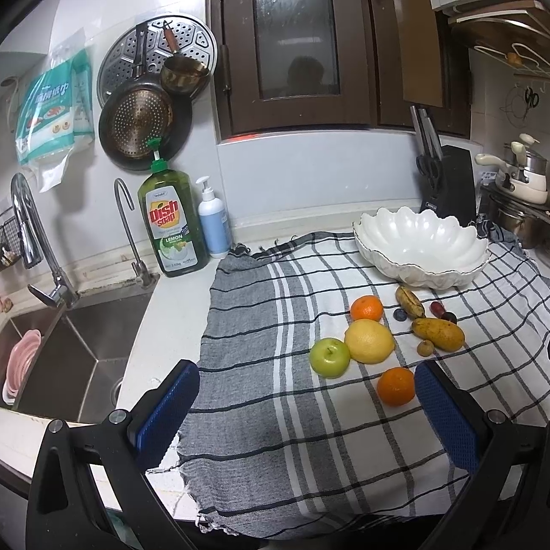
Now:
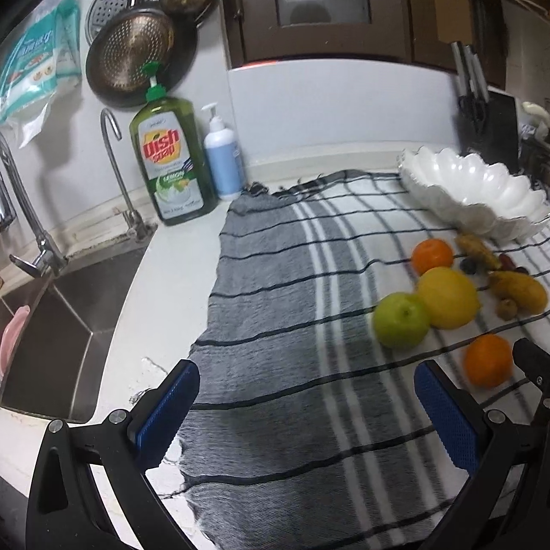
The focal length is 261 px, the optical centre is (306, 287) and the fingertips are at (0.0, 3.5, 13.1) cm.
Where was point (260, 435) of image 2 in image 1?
[231, 429]
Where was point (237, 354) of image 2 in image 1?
[220, 377]
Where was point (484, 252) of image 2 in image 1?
[411, 303]
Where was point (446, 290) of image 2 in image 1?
[364, 336]
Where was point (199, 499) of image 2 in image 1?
[188, 470]
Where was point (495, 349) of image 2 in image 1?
[398, 379]
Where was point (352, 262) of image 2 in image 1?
[307, 314]
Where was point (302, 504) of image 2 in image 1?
[256, 474]
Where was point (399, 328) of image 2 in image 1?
[324, 363]
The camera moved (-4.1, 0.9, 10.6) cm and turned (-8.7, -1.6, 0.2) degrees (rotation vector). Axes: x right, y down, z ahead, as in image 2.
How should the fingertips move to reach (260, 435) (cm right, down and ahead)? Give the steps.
Match in image 1: (231, 429)
Lens distortion: too large to triangulate
Estimated depth ≈ 16.8 cm
Right of the camera ≈ -3.4 cm
Down from the camera ≈ 10.9 cm
From the fingertips = (right, down, depth) - fingertips = (-3.4, 10.9, 16.8) - (0.0, 3.5, 13.1) = (-3.4, 7.4, 3.7) cm
If I closed now, would that point be between the fingertips? no
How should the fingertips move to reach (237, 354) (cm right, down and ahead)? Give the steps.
Match in image 1: (220, 377)
Lens distortion: too large to triangulate
Estimated depth ≈ 22.0 cm
Right of the camera ≈ -6.1 cm
Down from the camera ≈ 5.9 cm
From the fingertips = (right, down, depth) - fingertips = (-6.1, 5.9, 22.0) - (0.0, 3.5, 13.1) = (-6.1, 2.4, 8.9) cm
If I closed now, would that point be between the fingertips? no
